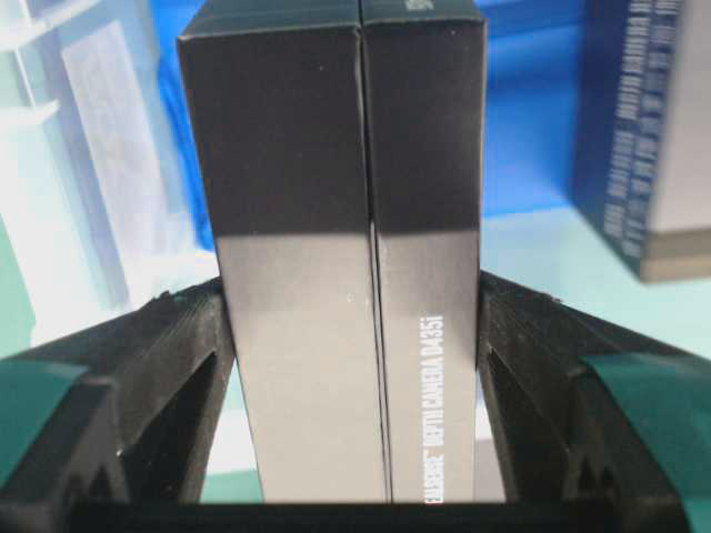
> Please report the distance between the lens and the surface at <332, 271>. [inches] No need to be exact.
6
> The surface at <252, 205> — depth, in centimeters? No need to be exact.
13
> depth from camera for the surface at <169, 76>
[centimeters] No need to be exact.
31
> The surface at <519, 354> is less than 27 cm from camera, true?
yes
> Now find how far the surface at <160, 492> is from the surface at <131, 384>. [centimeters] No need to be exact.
3
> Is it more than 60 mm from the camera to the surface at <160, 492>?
yes
